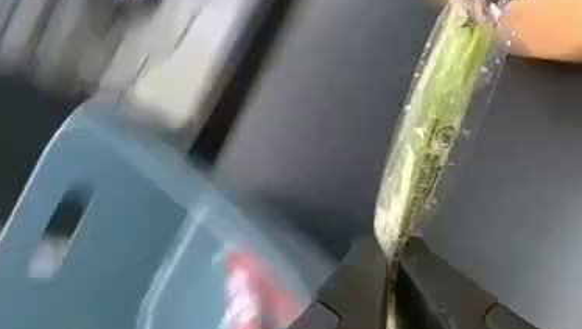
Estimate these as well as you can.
the surface at (x=484, y=152) distance from lens: 26.3 cm
true distance the surface at (x=105, y=122) to the surface at (x=115, y=256): 11.1 cm
range to the surface at (x=105, y=122): 33.5 cm
distance camera to the surface at (x=551, y=45): 23.5 cm
the surface at (x=58, y=137) or the surface at (x=115, y=256) farther away: the surface at (x=115, y=256)
the surface at (x=122, y=80) z distance from camera: 256.0 cm
